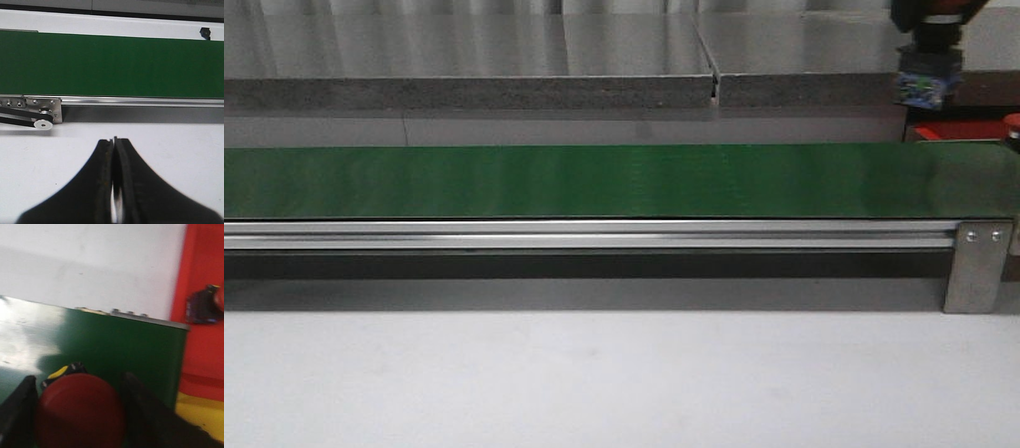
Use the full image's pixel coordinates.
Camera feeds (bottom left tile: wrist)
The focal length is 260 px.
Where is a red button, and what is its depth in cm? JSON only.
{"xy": [80, 415], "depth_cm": 9.9}
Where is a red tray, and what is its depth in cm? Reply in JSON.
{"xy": [216, 346], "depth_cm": 31.4}
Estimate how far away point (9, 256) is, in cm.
31.6
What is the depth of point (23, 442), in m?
0.087
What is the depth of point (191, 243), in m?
0.302
